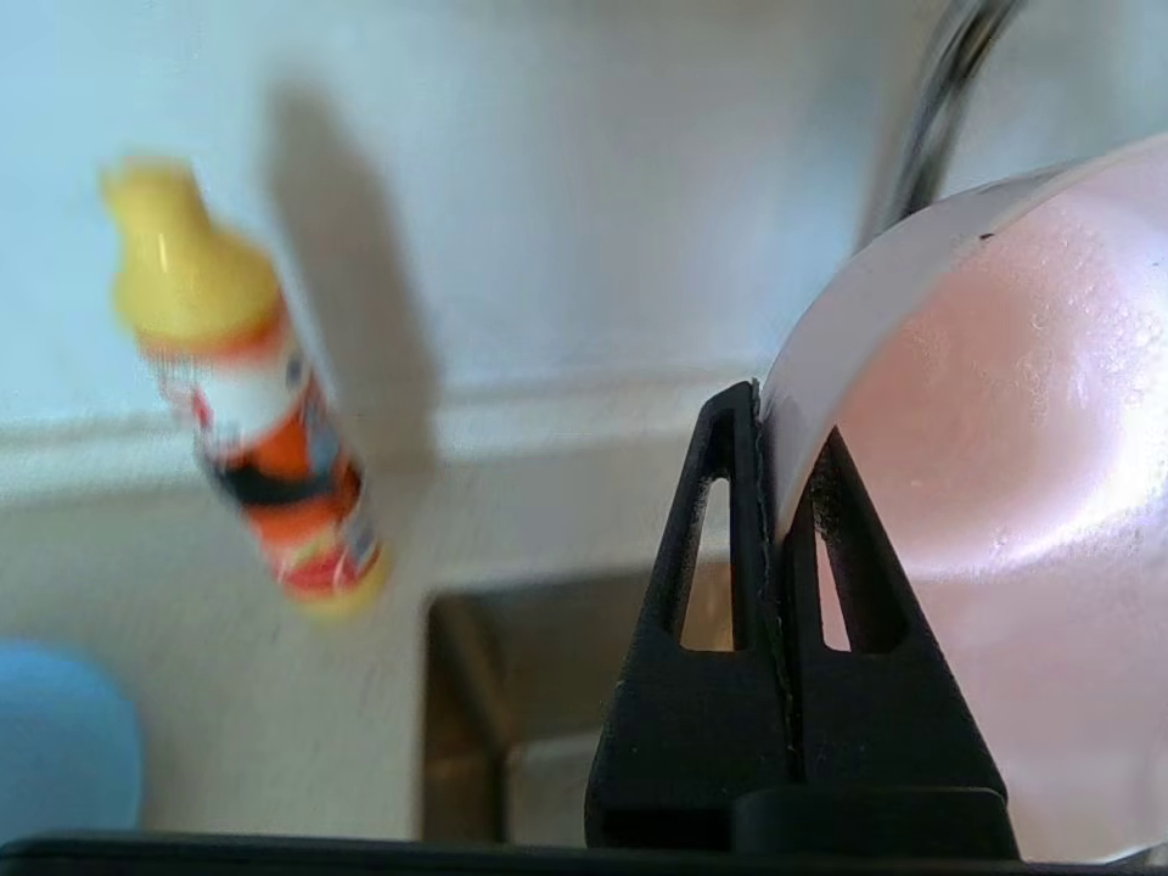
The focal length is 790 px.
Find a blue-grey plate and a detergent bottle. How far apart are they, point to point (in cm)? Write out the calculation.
Blue-grey plate: at (7, 743), depth ≈ 37.6 cm
Detergent bottle: at (240, 400), depth ≈ 32.4 cm
Gap across the image ≈ 21.7 cm
Depth gap = 37.6 − 32.4 = 5.2 cm
Distance = √(gap across the image² + depth gap²) = √(21.7² + 5.2²) = 22.3 cm
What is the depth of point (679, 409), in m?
0.52
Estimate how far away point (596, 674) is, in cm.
50.9
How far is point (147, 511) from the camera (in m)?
0.47
